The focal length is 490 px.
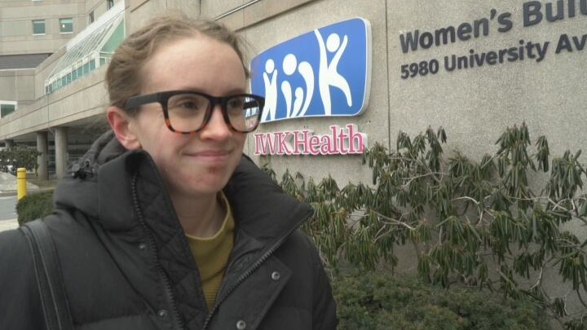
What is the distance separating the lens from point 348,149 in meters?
5.91

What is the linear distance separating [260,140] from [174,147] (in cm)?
620

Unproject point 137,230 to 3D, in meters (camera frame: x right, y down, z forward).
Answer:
(-0.42, 0.18, 1.31)

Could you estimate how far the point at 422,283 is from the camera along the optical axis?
150 inches

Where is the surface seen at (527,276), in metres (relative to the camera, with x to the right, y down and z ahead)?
(1.77, 0.84, 3.73)

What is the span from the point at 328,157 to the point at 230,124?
4956mm

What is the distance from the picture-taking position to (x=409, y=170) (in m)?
4.66

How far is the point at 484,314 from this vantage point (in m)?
3.09

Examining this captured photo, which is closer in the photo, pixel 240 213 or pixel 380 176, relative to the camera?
pixel 240 213

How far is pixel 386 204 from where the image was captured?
4.56m

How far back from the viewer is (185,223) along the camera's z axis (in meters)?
1.49

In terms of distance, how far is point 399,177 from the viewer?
15.0 feet

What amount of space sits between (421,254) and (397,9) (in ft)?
9.30

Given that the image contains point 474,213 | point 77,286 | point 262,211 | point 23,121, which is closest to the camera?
point 77,286

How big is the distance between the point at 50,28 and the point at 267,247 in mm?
51618

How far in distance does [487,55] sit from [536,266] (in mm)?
1958

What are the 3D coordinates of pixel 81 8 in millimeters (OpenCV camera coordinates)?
(-19626, -14519, 44932)

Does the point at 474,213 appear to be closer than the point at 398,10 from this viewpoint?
Yes

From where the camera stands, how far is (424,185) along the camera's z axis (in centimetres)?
456

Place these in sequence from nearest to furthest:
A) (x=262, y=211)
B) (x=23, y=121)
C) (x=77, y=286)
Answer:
(x=77, y=286), (x=262, y=211), (x=23, y=121)

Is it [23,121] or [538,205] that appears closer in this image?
[538,205]

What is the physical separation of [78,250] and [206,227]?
0.42 meters

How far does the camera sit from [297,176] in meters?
6.58
